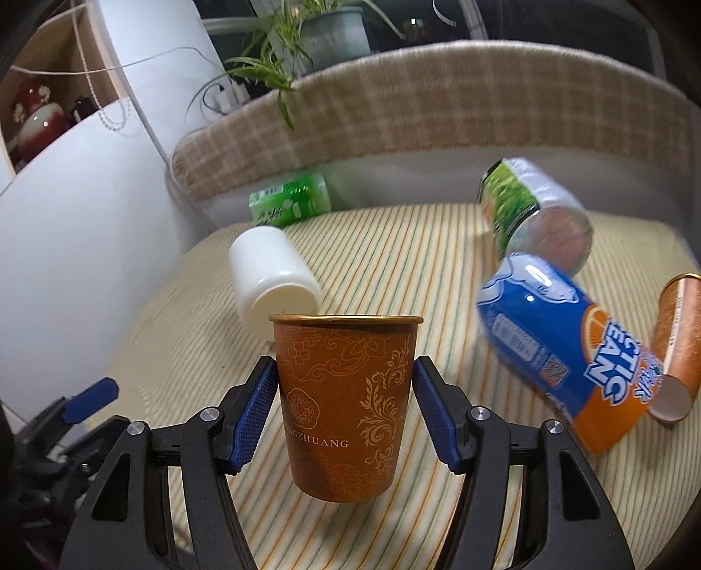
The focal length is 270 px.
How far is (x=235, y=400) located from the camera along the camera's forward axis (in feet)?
0.273

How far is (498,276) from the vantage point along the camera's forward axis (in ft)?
0.455

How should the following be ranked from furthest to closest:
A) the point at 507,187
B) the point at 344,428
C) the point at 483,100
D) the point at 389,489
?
the point at 483,100 > the point at 507,187 > the point at 389,489 > the point at 344,428

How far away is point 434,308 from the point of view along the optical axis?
209 millimetres

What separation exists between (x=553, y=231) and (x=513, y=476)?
15.6 centimetres

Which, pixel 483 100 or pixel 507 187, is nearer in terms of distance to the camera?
pixel 507 187

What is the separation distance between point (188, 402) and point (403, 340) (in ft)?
0.759

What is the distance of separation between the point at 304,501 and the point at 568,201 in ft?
0.863

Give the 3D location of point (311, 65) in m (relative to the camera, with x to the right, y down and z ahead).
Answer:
(-0.057, -0.375, 0.330)

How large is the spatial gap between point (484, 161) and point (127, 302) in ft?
2.115

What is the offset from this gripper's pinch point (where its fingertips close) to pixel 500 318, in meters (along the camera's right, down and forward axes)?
(0.084, -0.022, 0.001)

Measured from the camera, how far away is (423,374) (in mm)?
101

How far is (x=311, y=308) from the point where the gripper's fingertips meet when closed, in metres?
0.092

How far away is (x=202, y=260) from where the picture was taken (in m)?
0.415

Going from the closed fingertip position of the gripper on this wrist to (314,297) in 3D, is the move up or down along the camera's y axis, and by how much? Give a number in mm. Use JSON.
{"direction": "up", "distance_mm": 31}

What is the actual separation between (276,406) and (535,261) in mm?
204

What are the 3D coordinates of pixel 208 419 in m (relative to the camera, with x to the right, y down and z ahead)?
(-0.043, 0.040, 0.070)

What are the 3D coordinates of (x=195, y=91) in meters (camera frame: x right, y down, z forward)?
(-0.374, -0.498, 0.454)

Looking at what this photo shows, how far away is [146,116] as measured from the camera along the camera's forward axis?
1.197 ft

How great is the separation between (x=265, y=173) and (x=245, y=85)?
1.151 ft

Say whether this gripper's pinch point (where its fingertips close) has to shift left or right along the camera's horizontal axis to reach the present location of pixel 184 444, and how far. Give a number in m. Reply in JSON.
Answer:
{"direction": "left", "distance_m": 0.047}

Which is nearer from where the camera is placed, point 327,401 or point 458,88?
point 327,401

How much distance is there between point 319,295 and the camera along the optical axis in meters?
0.215

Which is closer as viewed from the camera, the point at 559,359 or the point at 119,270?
the point at 559,359

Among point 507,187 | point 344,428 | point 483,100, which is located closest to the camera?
point 344,428

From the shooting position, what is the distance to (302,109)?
0.994 ft

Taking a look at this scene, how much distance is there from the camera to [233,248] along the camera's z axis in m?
0.244
